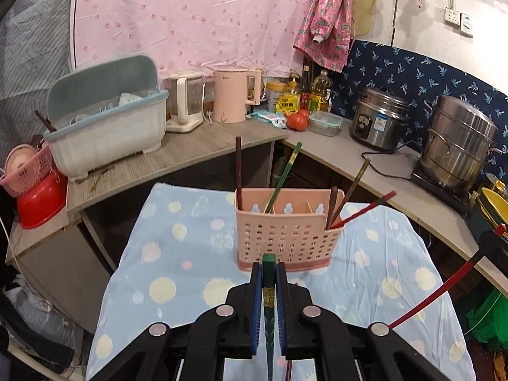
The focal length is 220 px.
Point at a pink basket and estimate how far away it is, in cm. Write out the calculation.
Location: (299, 241)
Endpoints: (237, 229), (342, 229)
Size in pixels = 342 - 237 = 105 px
Actual size ~ 17.9 cm
Depth = focal length * actual size / size in pixels = 220 * 17.9 / 105 = 37.5 cm
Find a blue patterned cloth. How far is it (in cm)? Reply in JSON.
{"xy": [412, 76], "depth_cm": 77.7}
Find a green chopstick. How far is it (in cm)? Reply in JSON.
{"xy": [299, 146], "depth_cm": 34.2}
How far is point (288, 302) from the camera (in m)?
0.085
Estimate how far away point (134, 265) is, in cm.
37.5
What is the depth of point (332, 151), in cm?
80.9
